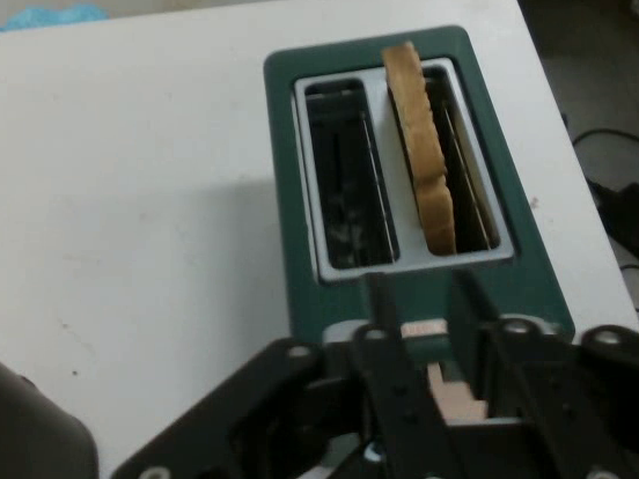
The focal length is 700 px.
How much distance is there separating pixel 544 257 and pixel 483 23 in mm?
405

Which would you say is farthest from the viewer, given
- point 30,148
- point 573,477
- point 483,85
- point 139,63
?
point 139,63

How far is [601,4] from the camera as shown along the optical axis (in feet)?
4.99

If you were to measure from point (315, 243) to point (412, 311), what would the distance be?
6.0cm

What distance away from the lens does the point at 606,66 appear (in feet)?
4.65

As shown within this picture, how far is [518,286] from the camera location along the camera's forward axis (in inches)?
12.68

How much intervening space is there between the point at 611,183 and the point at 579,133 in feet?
0.41

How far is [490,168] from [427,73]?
7.9 centimetres

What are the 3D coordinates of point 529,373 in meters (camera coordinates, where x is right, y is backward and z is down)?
(0.037, -0.127, 0.024)

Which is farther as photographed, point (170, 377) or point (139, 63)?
point (139, 63)

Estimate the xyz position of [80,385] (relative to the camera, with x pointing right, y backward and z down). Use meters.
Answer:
(-0.165, -0.484, 0.101)

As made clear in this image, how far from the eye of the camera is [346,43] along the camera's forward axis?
0.42 m

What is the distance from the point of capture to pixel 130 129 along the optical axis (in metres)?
0.62

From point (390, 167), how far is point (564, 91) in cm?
114.2

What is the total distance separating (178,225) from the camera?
0.56 meters

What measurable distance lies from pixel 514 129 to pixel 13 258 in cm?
42.0

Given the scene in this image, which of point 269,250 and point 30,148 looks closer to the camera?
point 269,250

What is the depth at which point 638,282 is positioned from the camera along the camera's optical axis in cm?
114.5

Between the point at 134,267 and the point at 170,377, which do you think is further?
the point at 134,267

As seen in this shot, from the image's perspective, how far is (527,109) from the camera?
603 millimetres

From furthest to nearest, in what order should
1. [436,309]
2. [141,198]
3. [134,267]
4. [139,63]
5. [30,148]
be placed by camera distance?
[139,63] > [30,148] > [141,198] > [134,267] > [436,309]

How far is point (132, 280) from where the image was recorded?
53.1 cm

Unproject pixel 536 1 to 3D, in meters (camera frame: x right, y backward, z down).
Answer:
(0.474, -1.548, -0.521)
